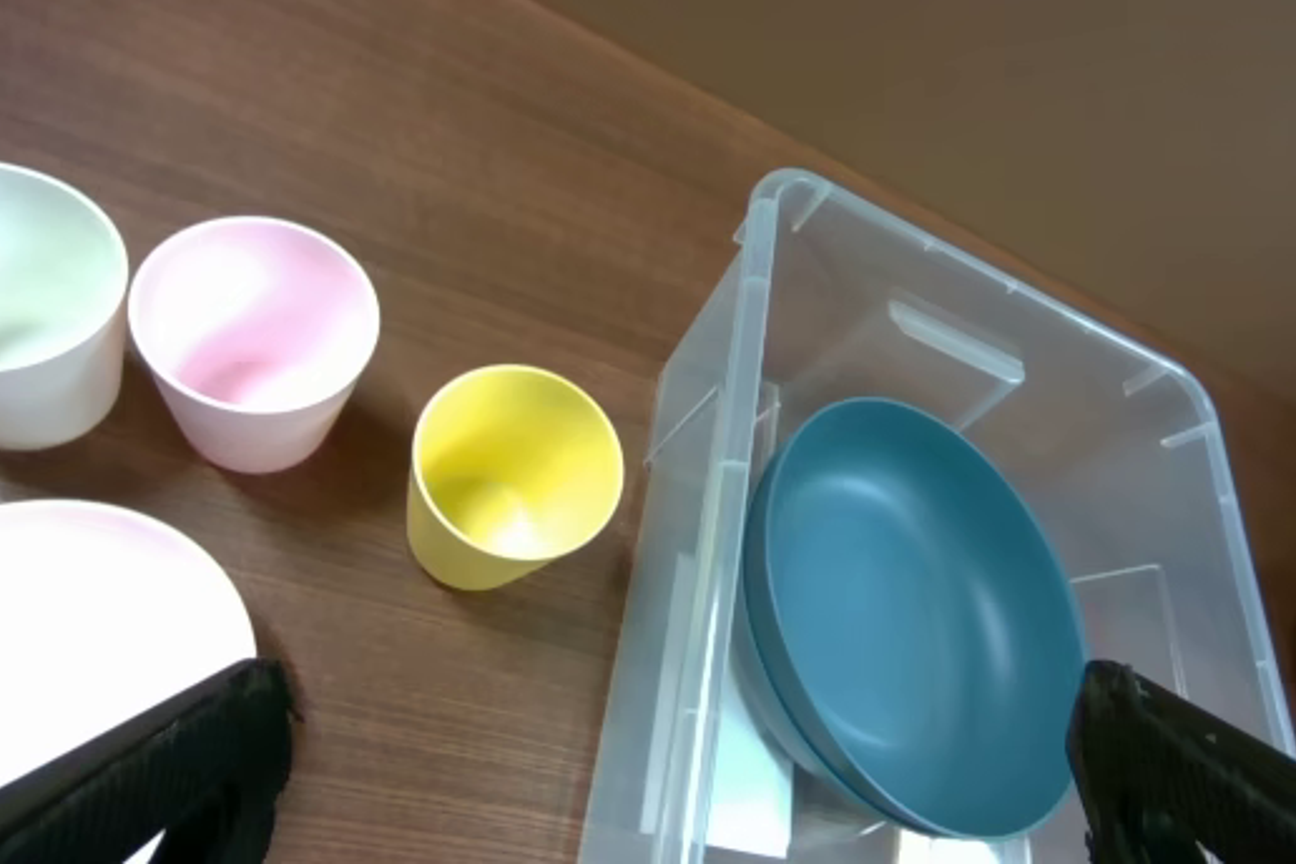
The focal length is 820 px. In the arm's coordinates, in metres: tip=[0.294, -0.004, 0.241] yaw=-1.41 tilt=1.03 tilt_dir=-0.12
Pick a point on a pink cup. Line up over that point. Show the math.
Pink cup: at (249, 310)
Going straight down, the gripper lands at: (383, 814)
Offset right in the image ≈ -0.088 m
Offset up in the image ≈ 0.175 m
Image right, in the arm's axes = (cos(yaw), sin(yaw)) = (cos(-1.41), sin(-1.41)) = (0.160, -0.987)
Image up, in the arm's axes = (-sin(yaw), cos(yaw)) = (0.987, 0.160)
Move = offset right · image right + offset up · image up = -0.088 · (0.160, -0.987) + 0.175 · (0.987, 0.160) = (0.159, 0.115) m
Target = tip + move = (0.294, -0.004) + (0.159, 0.115) = (0.453, 0.111) m
Distance to move = √(0.159² + 0.115²) = 0.196 m
Lined up to begin with (within 0.02 m)? 0.196 ≥ 0.02, so no
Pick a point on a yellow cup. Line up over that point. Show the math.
Yellow cup: at (518, 448)
Going straight down, the gripper lands at: (383, 814)
Offset right in the image ≈ 0.026 m
Offset up in the image ≈ 0.140 m
Image right, in the arm's axes = (cos(yaw), sin(yaw)) = (cos(-1.41), sin(-1.41)) = (0.160, -0.987)
Image up, in the arm's axes = (-sin(yaw), cos(yaw)) = (0.987, 0.160)
Move = offset right · image right + offset up · image up = 0.026 · (0.160, -0.987) + 0.140 · (0.987, 0.160) = (0.142, -0.003) m
Target = tip + move = (0.294, -0.004) + (0.142, -0.003) = (0.436, -0.007) m
Distance to move = √(0.142² + (-0.003)²) = 0.142 m
Lined up to begin with (within 0.02 m)? 0.142 ≥ 0.02, so no
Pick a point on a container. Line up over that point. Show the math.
Container: at (852, 310)
Going straight down, the gripper lands at: (383, 814)
Offset right in the image ≈ 0.168 m
Offset up in the image ≈ 0.224 m
Image right, in the arm's axes = (cos(yaw), sin(yaw)) = (cos(-1.41), sin(-1.41)) = (0.160, -0.987)
Image up, in the arm's axes = (-sin(yaw), cos(yaw)) = (0.987, 0.160)
Move = offset right · image right + offset up · image up = 0.168 · (0.160, -0.987) + 0.224 · (0.987, 0.160) = (0.248, -0.130) m
Target = tip + move = (0.294, -0.004) + (0.248, -0.130) = (0.542, -0.134) m
Distance to move = √(0.248² + (-0.130)²) = 0.280 m
Lined up to begin with (within 0.02 m)? 0.280 ≥ 0.02, so no
